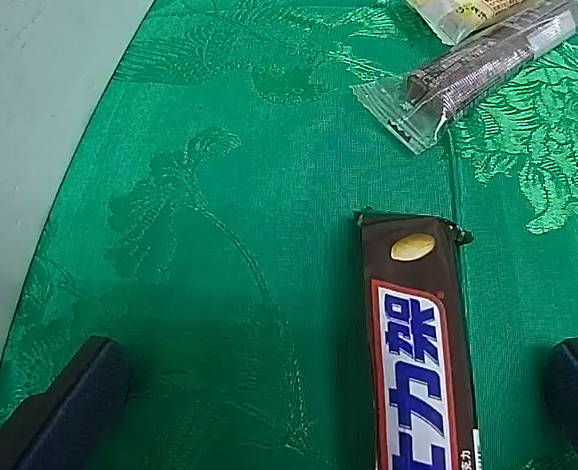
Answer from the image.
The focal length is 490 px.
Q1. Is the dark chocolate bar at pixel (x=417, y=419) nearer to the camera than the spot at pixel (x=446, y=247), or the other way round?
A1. the dark chocolate bar at pixel (x=417, y=419)

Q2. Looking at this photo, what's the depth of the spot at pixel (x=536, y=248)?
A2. 125 millimetres

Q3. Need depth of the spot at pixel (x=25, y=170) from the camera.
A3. 129 millimetres

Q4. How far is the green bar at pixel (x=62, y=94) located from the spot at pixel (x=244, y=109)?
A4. no green bar in this image

